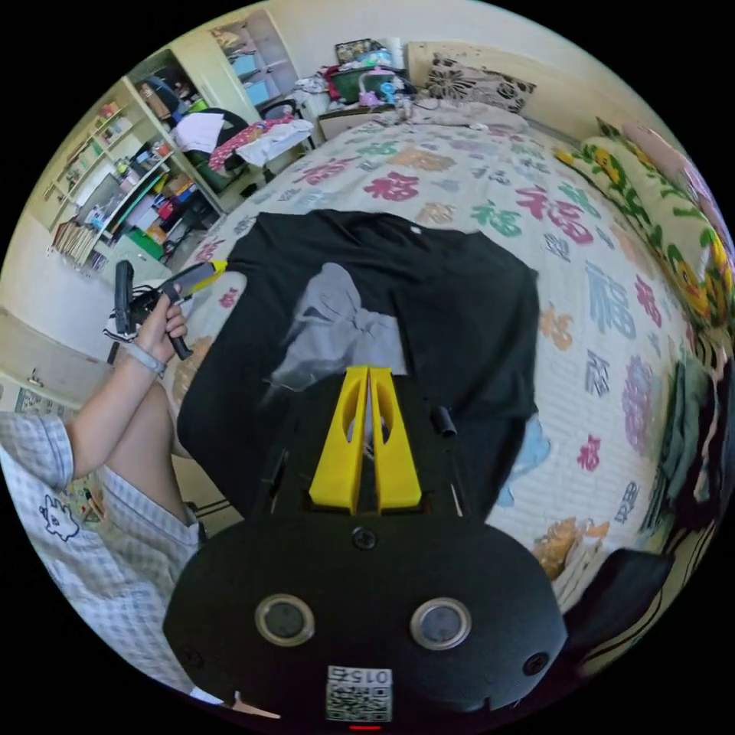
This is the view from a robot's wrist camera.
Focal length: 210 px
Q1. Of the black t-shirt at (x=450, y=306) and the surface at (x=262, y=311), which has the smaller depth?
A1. The black t-shirt at (x=450, y=306).

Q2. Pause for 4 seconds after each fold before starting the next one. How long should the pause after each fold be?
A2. 4 seconds.

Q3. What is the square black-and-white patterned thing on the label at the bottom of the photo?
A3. A QR code.

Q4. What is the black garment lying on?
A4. The black garment is lying on the bed.

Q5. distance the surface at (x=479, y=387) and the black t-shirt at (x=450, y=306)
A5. Around 12.6 cm.

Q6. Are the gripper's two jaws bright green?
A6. No, they're yellow.

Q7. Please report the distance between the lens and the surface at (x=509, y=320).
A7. Around 27.7 cm.

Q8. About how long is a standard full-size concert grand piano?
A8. About 2.7 metres.

